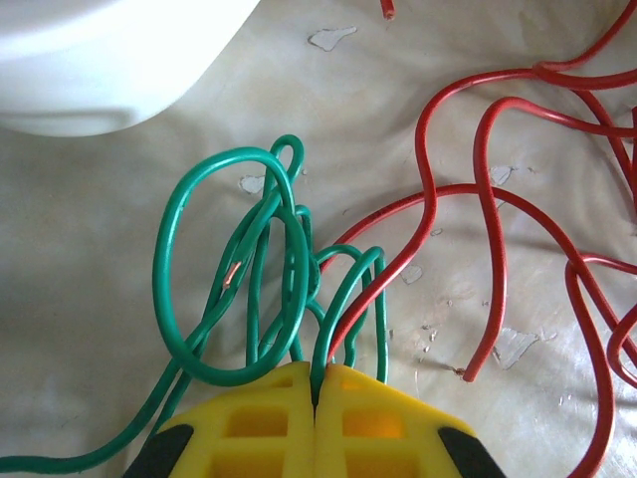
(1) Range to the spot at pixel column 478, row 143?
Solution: roughly 12.8 centimeters
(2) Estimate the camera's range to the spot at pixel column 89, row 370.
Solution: roughly 10.1 centimeters
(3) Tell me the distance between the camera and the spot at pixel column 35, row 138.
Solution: roughly 10.3 centimeters
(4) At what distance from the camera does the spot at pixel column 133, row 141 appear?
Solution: roughly 10.8 centimeters
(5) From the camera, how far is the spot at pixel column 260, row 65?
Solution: roughly 11.7 centimeters
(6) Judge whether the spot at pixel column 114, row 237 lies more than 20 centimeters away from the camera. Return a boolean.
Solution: false
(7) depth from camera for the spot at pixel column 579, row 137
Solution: roughly 14.1 centimeters
